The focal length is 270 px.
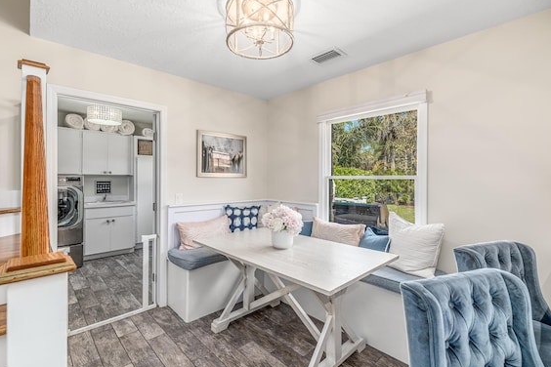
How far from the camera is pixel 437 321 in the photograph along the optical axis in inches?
31.6

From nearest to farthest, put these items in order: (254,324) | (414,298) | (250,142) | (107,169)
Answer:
1. (414,298)
2. (254,324)
3. (250,142)
4. (107,169)

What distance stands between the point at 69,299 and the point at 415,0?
13.9 ft

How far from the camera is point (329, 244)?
2.36 meters

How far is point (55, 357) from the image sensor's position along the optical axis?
0.89 metres

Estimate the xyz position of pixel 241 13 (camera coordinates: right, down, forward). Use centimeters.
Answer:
(-21, -108, 165)

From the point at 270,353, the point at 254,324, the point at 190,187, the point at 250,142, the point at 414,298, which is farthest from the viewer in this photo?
the point at 250,142

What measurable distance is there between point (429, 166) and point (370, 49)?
1167 mm

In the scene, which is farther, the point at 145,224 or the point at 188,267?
the point at 145,224

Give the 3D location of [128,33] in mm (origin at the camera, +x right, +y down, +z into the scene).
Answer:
(-1169, -1196, 2092)

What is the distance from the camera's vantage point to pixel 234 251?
83.8 inches

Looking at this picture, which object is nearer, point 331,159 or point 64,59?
point 64,59

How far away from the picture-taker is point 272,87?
3333mm

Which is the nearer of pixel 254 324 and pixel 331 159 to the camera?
pixel 254 324

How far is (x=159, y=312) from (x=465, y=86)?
350 cm

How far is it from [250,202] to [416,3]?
9.11 ft

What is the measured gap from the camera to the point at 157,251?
9.61 feet

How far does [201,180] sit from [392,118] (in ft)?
7.32

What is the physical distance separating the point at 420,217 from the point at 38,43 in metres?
3.59

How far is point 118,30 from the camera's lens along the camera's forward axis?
2.05 metres

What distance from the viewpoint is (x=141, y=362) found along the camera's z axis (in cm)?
205

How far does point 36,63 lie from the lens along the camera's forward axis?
144 cm

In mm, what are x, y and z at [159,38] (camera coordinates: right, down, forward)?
(-954, -1200, 2169)
